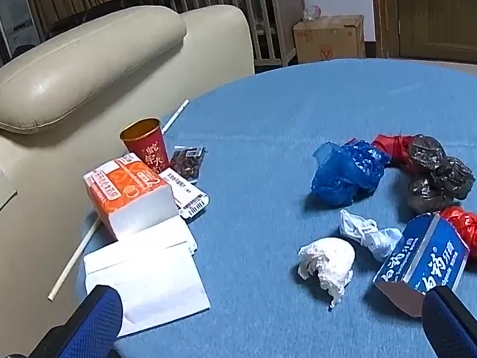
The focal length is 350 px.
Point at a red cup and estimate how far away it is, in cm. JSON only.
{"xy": [144, 141], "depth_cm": 51.2}
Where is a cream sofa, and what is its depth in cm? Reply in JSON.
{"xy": [11, 114], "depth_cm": 43.5}
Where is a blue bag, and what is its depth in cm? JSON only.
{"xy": [348, 169], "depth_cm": 41.2}
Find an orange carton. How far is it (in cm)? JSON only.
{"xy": [129, 195], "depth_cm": 39.5}
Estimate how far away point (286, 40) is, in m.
2.220
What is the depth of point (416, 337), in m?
0.277
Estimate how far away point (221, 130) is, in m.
0.655
